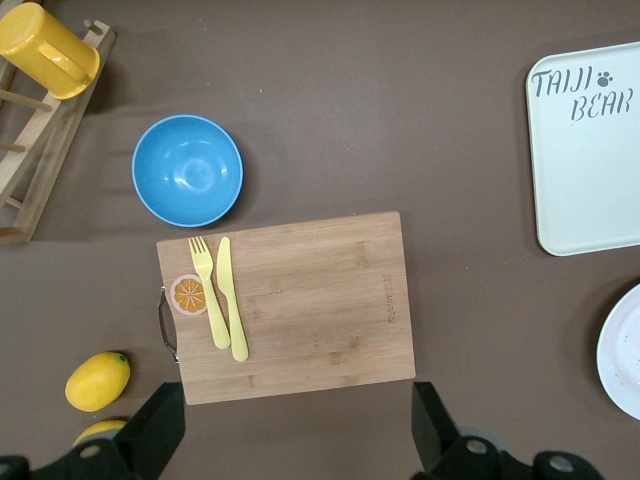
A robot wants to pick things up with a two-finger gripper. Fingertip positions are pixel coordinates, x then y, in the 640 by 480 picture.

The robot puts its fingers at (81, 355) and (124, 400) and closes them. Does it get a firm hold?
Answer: Yes

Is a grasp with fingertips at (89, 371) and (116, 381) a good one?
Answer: No

